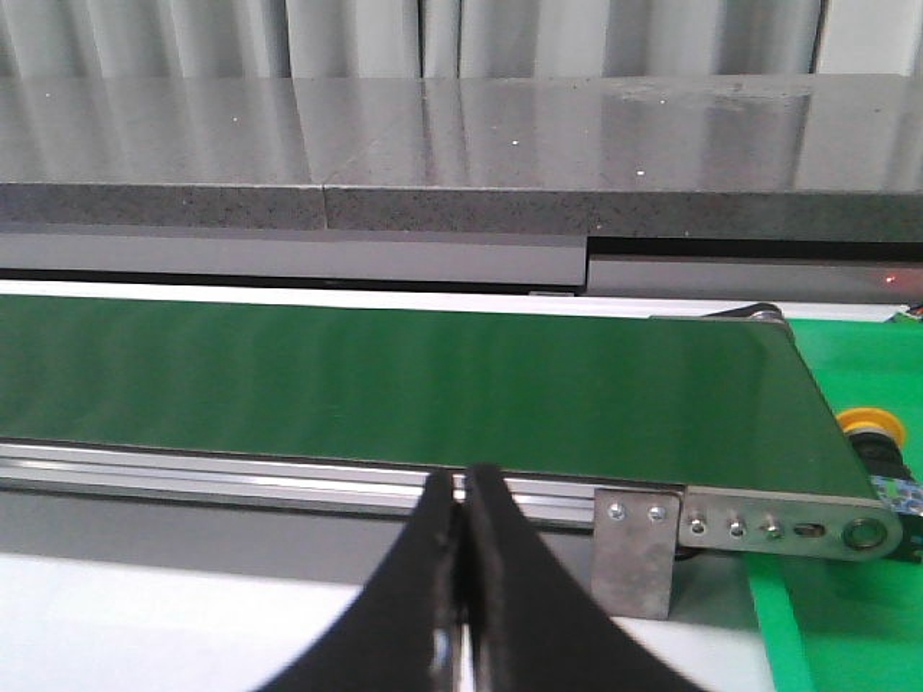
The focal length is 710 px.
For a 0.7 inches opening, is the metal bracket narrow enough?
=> no
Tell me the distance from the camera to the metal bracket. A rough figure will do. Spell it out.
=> eleven inches
